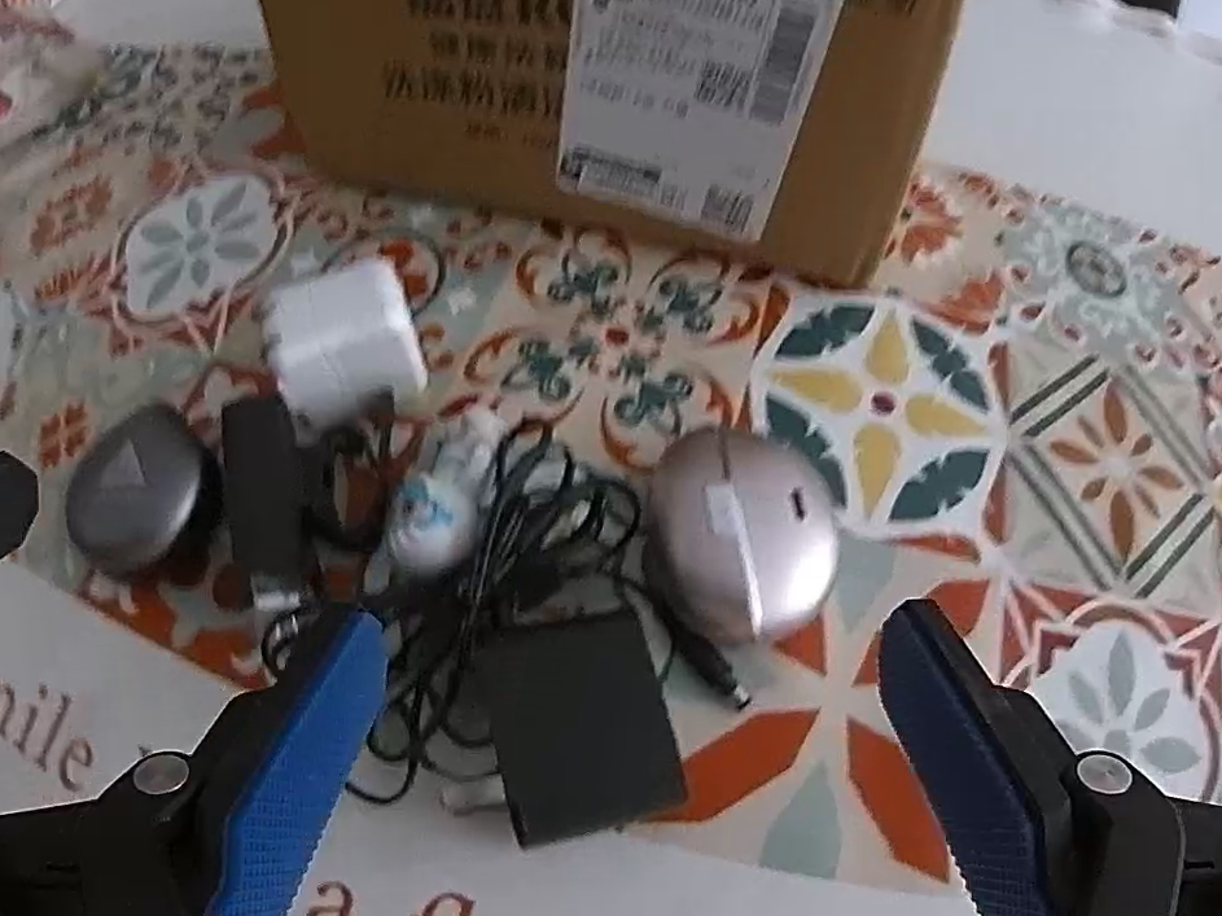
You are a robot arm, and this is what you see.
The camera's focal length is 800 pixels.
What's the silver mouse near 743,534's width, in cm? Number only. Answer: 5.1
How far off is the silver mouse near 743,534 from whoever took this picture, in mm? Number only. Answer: 197
